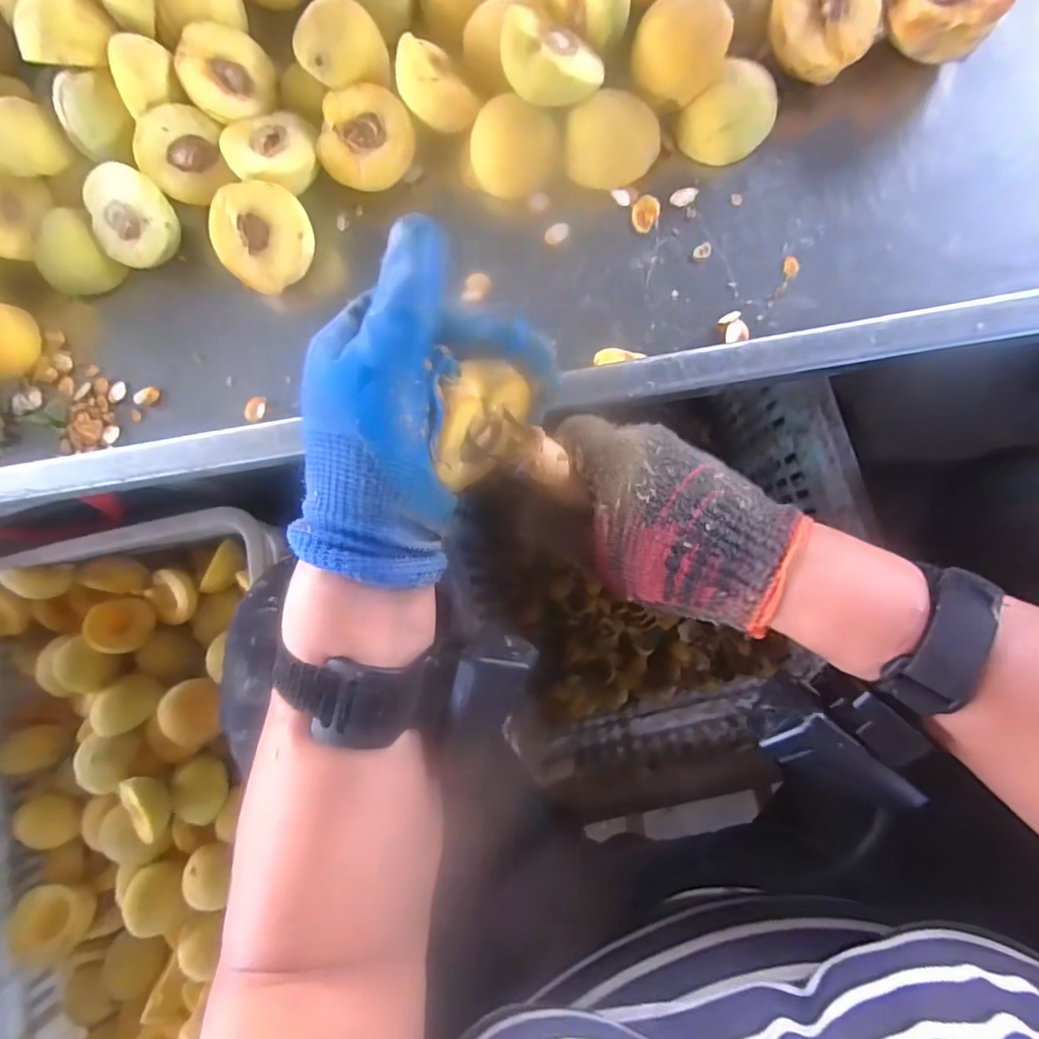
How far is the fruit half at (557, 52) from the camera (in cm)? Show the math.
Edge pixels: (500, 61), (602, 61)
True span: about 6.0 cm
Span in the image = 602 - 500 = 102 px
Focal length: about 550 px
Depth = focal length * true span / span in the image = 550 * 6.0 / 102 = 32.4 cm
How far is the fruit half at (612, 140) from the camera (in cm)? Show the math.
Edge pixels: (611, 88), (611, 191)
True span: about 6.4 cm
Span in the image = 191 - 88 = 103 px
Depth = focal length * true span / span in the image = 550 * 6.4 / 103 = 34.2 cm
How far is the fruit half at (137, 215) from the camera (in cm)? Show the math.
Edge pixels: (129, 166), (129, 268)
True span: about 6.9 cm
Span in the image = 268 - 166 = 102 px
Depth = focal length * true span / span in the image = 550 * 6.9 / 102 = 37.2 cm
